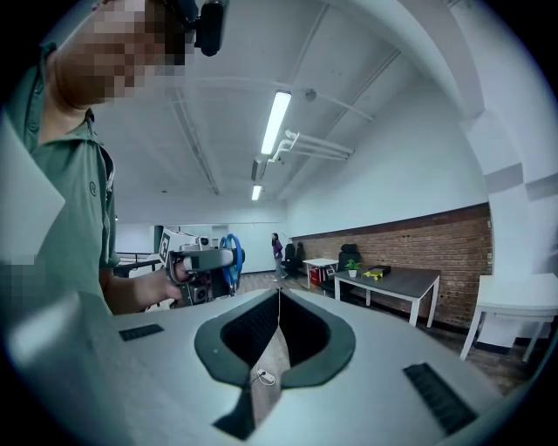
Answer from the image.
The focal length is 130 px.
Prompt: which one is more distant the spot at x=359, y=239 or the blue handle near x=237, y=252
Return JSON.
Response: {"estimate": "spot at x=359, y=239"}

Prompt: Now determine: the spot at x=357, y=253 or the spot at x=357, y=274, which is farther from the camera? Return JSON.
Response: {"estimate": "spot at x=357, y=253"}

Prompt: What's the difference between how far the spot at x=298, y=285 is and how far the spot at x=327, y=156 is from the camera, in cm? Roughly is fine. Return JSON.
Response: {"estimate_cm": 123}

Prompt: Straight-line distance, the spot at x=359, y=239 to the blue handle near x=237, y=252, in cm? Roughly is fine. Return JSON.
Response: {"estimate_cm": 242}

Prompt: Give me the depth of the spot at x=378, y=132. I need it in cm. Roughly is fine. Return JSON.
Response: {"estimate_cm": 141}

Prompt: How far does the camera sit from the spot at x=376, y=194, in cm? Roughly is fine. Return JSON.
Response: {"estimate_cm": 164}

